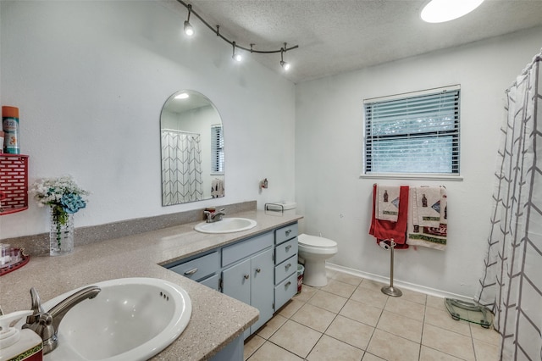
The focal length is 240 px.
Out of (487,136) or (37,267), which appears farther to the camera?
(487,136)

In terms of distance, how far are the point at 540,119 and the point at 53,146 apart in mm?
2447

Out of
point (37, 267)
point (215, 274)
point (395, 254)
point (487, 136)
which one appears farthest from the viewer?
point (395, 254)

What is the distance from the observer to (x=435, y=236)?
2332 mm

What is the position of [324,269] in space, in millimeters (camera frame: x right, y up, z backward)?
(592, -984, -2613)

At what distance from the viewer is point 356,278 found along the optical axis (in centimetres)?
278

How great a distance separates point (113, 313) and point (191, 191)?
1207mm

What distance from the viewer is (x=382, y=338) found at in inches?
70.8

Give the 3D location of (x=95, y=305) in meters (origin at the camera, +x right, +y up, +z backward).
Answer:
(-0.64, -0.45, -0.86)

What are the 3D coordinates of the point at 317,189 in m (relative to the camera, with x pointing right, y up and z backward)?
(0.61, -0.12, -3.12)

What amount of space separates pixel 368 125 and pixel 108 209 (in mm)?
2650

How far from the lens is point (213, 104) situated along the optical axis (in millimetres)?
2162

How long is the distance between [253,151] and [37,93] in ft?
5.70

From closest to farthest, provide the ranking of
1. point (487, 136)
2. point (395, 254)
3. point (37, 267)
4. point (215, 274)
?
point (37, 267) < point (215, 274) < point (487, 136) < point (395, 254)

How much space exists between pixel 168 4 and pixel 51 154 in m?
1.31

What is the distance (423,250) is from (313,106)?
2099 millimetres

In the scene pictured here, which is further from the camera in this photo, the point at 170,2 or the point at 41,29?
the point at 170,2

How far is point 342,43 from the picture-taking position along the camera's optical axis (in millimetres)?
2270

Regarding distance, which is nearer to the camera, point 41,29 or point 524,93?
point 41,29

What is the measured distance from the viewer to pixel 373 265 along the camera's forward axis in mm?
2736

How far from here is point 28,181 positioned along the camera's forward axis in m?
1.20

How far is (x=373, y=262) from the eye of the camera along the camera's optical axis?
2.74m

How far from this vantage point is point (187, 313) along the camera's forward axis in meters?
0.73
